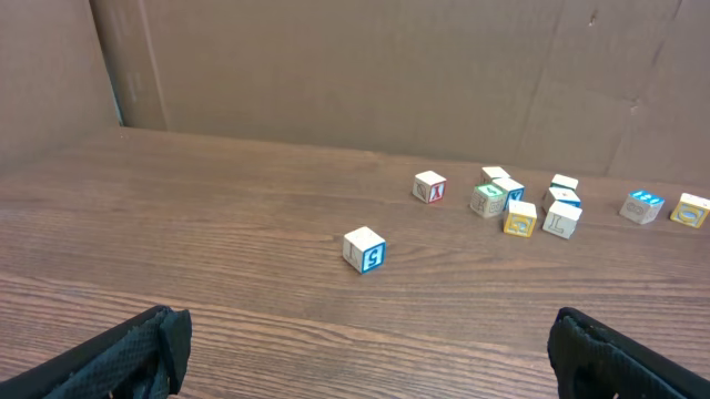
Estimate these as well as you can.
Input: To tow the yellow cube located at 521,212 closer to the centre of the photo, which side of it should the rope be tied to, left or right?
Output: left
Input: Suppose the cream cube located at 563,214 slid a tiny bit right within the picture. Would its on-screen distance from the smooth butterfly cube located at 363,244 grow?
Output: yes
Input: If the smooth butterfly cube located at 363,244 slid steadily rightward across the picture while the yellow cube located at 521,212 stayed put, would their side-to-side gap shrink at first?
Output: yes
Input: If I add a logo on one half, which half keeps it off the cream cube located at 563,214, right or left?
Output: left
